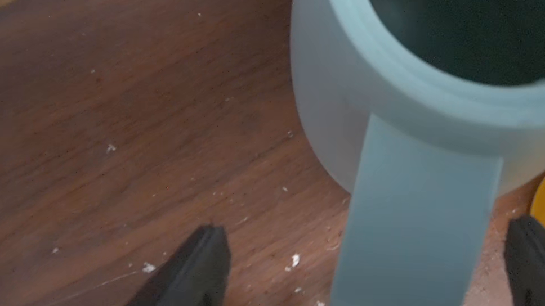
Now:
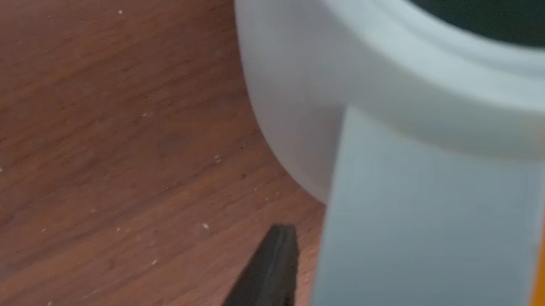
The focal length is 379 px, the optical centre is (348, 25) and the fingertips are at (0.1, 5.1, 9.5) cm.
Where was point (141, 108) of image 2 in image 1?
[224, 94]
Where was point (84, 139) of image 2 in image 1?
[179, 121]
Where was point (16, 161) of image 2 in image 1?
[126, 140]
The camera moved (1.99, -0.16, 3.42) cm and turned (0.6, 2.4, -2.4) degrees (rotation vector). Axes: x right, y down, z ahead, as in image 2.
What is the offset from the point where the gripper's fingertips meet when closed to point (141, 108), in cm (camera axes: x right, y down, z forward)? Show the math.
In image 1: (224, 94)
Lens distortion: small
With the camera's turn undone = (224, 94) rotated by (-0.6, -2.4, 2.4) degrees = (203, 93)
Disparity in x = 203 - 141 = 62 px
Pixels from centre = 203 - 348 = -145 px
Depth = (focal length * move right - pixels from centre * move ahead) / disparity = (379 * 1.99 - (-145) * 3.42) / 62 = (754.21 - (-495.9)) / 62 = 1250.11 / 62 = 20.2 cm
Right of the camera ~ -11.1 cm
Down from the camera ~ 4.1 cm
From the fingertips = (right, down, depth) - fingertips = (-11.1, 4.1, 20.2) - (0.1, 5.1, 9.5) = (-11.2, -1.0, 10.7) cm
Would closing now pinch that exact spot? no
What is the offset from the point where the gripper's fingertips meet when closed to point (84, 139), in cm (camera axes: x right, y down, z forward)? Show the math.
In image 1: (179, 121)
Lens distortion: small
With the camera's turn undone = (179, 121) rotated by (-0.6, -2.4, 2.4) degrees = (155, 120)
Disparity in x = 155 - 84 = 71 px
Pixels from centre = 155 - 348 = -193 px
Depth = (focal length * move right - pixels from centre * move ahead) / disparity = (379 * 1.99 - (-193) * 3.42) / 71 = (754.21 - (-660.06)) / 71 = 1414.27 / 71 = 19.9 cm
Right of the camera ~ -14.0 cm
Down from the camera ~ 5.6 cm
From the fingertips = (right, down, depth) - fingertips = (-14.0, 5.6, 19.9) - (0.1, 5.1, 9.5) = (-14.1, 0.5, 10.4) cm
Would closing now pinch that exact spot? no
